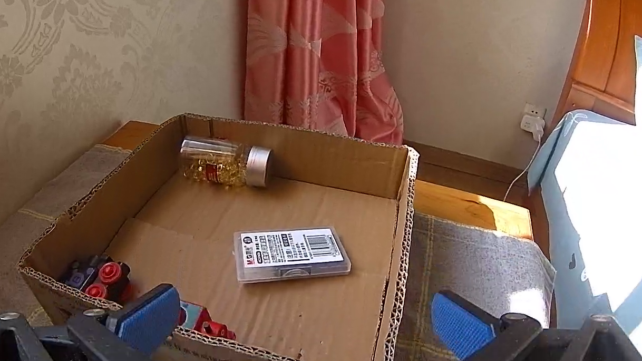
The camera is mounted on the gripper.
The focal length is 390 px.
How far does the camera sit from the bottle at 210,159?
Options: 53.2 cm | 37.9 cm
37.9 cm
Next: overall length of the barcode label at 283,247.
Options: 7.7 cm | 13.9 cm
7.7 cm
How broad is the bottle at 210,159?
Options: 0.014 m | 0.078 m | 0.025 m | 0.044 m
0.044 m
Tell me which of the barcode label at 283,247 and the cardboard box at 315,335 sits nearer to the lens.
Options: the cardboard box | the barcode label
the cardboard box
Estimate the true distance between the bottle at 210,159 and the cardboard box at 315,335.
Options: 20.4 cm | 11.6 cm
20.4 cm
